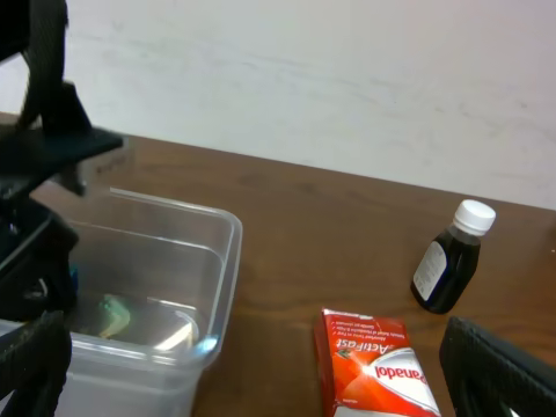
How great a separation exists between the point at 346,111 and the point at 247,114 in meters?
0.152

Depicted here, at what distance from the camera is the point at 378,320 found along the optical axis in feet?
0.982

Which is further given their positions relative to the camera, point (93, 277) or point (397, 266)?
point (397, 266)

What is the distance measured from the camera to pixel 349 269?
410 millimetres

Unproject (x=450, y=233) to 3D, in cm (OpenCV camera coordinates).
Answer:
(15.9, 2.3, 35.8)

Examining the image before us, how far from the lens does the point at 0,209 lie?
0.170 meters

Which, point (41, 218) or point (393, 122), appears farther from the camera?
point (393, 122)

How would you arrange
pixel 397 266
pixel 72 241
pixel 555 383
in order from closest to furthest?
pixel 555 383 < pixel 72 241 < pixel 397 266

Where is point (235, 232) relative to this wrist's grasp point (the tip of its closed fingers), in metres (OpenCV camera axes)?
(-0.023, -0.018, 0.161)

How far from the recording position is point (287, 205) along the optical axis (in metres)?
0.501

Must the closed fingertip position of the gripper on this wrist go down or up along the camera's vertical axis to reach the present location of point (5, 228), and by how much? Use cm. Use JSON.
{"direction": "up", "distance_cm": 2.5}

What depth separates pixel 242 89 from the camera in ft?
1.828

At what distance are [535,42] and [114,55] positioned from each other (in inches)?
23.41

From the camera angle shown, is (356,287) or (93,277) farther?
(356,287)

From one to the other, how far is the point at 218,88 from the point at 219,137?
3.00 inches

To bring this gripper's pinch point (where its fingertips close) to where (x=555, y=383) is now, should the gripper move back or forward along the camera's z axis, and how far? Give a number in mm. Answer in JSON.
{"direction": "back", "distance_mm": 26}

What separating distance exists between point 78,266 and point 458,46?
553 mm

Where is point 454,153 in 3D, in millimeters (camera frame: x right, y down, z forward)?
(282, -88, 619)

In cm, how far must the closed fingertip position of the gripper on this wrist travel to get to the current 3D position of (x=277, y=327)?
23.4

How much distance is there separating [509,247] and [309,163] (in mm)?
306

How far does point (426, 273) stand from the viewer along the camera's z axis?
37.5 cm

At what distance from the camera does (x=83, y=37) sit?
1.682 ft

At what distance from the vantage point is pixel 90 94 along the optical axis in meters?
0.551

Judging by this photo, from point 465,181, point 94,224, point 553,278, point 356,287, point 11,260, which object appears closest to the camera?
point 11,260

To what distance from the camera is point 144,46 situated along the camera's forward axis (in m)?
0.522

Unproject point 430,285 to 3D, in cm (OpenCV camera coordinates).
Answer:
(14.5, 7.4, 36.8)

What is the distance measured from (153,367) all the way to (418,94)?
536 mm
